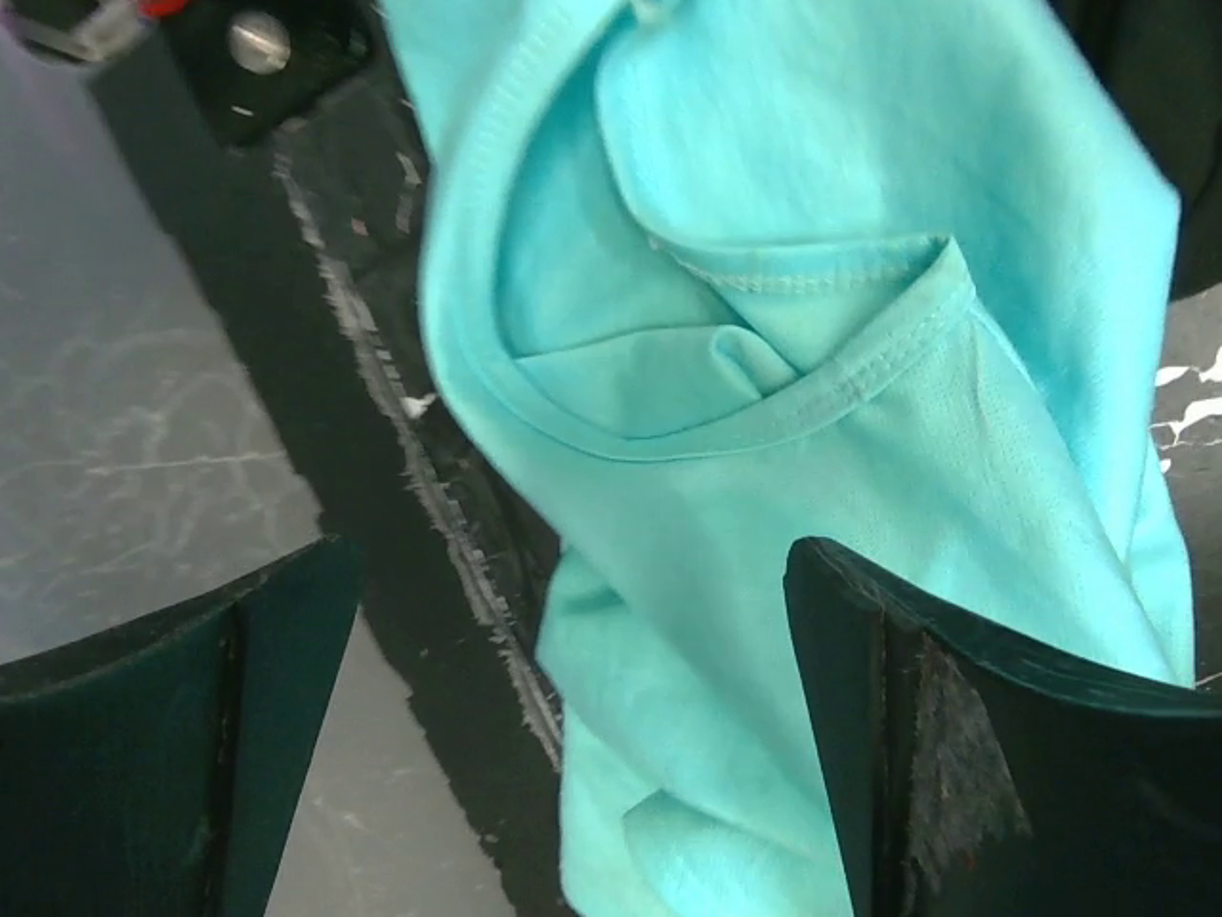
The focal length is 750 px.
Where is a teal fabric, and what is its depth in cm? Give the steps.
Location: (787, 268)
Opposite edges: (494, 462), (1149, 439)
Size in the image = √((1149 − 494)² + (462 − 439)²) = 655 px
Real size ≈ 17.3 cm
Distance from the camera = focal length × real size / size in the image = 750 × 17.3 / 655 = 19.8 cm
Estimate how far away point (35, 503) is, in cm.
32.8
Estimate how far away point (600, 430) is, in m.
0.23
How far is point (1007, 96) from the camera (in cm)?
17.6
